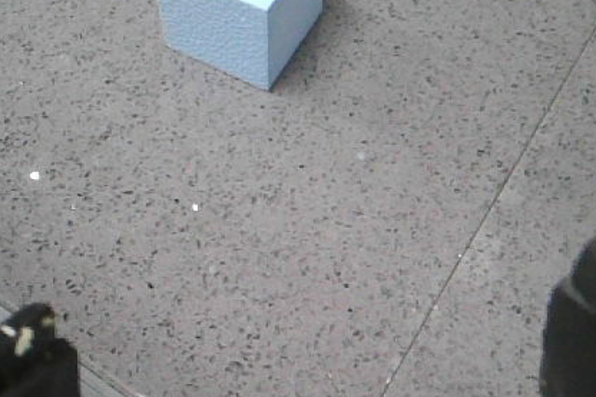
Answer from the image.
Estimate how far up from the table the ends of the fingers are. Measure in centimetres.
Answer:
~16.5 cm
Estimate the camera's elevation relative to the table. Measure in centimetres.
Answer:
~28.1 cm
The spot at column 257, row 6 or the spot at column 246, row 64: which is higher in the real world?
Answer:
the spot at column 257, row 6
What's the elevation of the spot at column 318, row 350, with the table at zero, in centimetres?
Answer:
~0.0 cm
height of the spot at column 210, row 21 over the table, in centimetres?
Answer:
~3.6 cm
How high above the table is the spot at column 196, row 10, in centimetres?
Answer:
~3.9 cm
